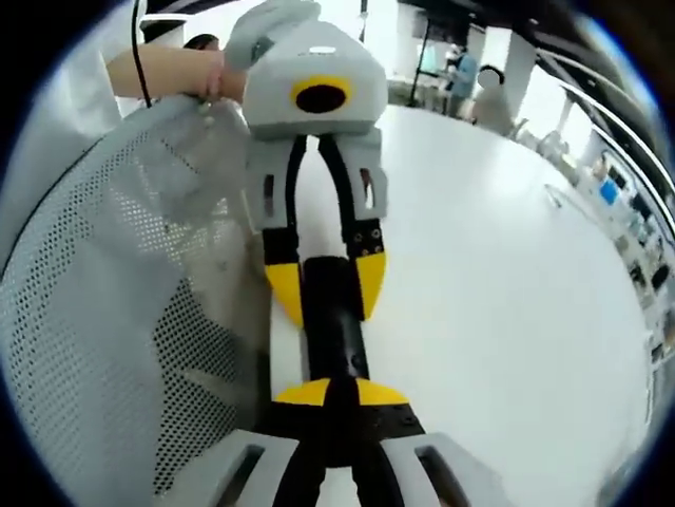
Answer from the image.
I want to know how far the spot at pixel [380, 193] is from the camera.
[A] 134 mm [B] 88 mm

[A] 134 mm

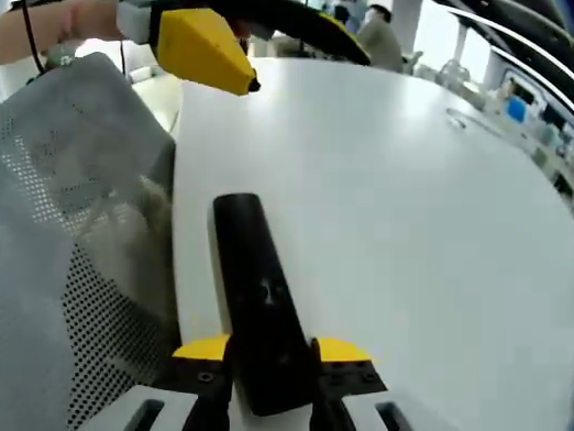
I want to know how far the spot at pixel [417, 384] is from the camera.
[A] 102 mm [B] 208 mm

[A] 102 mm

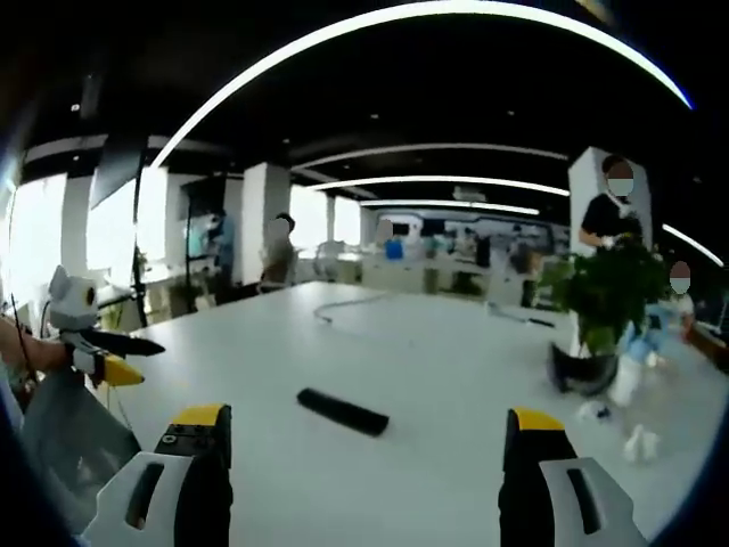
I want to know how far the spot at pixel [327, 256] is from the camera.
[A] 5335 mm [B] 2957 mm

[B] 2957 mm

